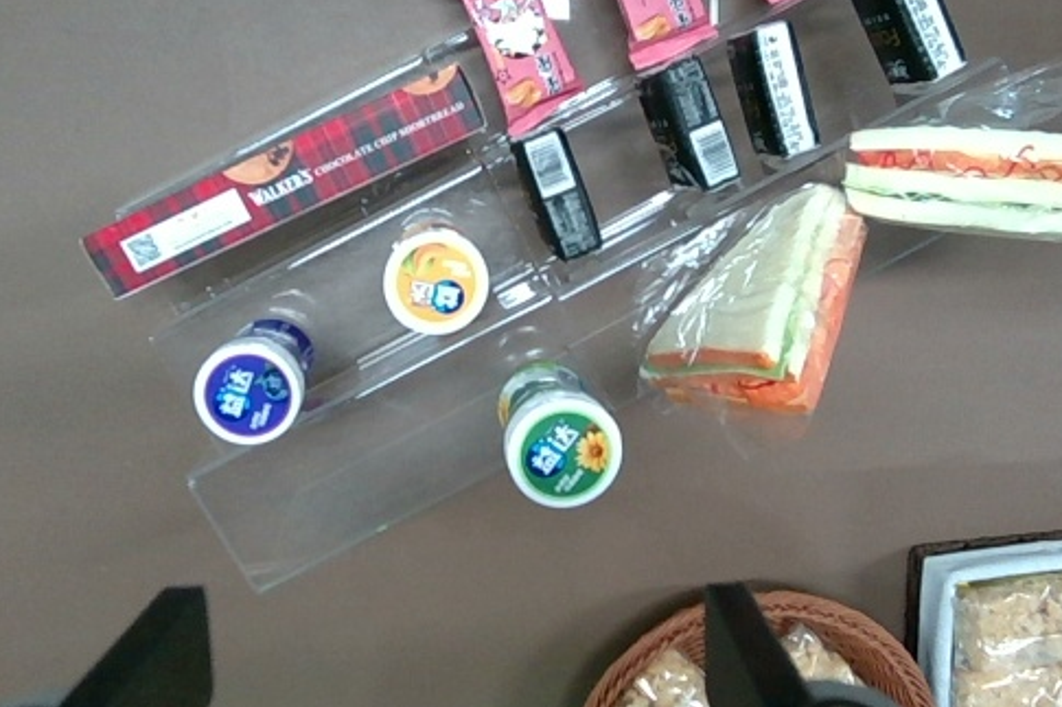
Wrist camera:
Want the sandwich at [749, 340] farther from the image centre? Push it from which side, right or left? Left
To move the sandwich at [749, 340] off the picture by the shortest route, should it be slid right or left? Right
